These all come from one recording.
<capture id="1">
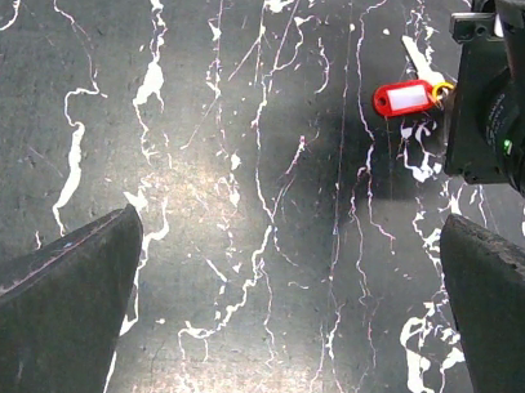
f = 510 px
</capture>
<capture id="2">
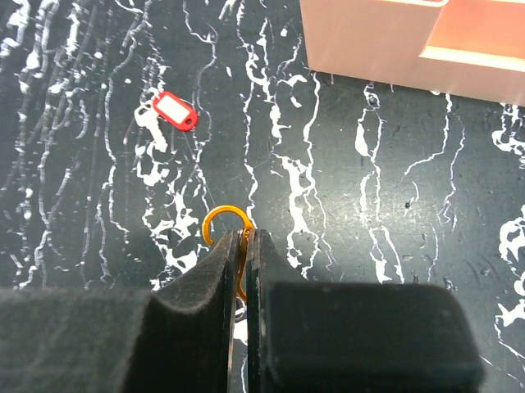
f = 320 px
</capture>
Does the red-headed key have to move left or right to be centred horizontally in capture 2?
right
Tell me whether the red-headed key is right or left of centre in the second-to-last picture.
right
